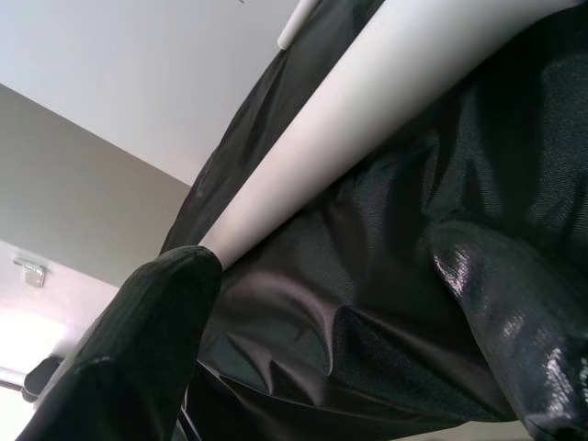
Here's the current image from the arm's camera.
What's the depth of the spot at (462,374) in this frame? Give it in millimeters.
97 millimeters

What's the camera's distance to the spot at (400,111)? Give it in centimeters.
10.3 centimeters

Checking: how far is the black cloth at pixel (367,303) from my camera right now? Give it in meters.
0.109 meters

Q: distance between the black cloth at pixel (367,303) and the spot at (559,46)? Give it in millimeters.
79 millimeters

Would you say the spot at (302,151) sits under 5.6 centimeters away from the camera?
no

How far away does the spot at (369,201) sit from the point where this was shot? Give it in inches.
4.6 inches

